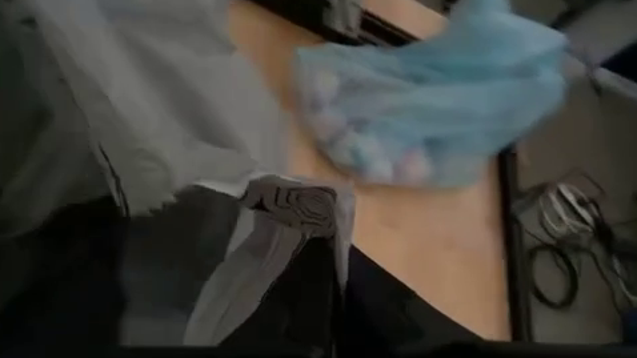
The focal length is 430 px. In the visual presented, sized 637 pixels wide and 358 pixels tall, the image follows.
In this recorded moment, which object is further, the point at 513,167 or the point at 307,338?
the point at 513,167

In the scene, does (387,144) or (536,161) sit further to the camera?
(536,161)

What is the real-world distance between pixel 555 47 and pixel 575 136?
6.300ft

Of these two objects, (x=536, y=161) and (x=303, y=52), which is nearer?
(x=303, y=52)

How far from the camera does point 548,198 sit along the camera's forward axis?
1920 mm

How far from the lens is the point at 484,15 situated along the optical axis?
531mm

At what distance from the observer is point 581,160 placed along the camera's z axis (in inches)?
85.31

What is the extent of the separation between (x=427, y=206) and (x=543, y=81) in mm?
211

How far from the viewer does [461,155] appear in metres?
0.569

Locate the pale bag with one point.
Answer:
[284, 212]

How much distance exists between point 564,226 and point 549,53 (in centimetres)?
156.8

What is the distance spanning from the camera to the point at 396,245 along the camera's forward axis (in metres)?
0.565

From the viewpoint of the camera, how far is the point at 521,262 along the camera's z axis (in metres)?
0.609

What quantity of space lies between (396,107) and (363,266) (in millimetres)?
449

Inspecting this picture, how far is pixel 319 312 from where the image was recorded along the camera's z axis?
2.68 inches

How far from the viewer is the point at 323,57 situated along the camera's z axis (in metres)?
0.523

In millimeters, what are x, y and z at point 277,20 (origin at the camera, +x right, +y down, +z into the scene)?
(-54, -205, 561)

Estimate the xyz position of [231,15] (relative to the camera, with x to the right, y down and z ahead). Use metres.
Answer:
(-0.109, -0.203, 0.531)
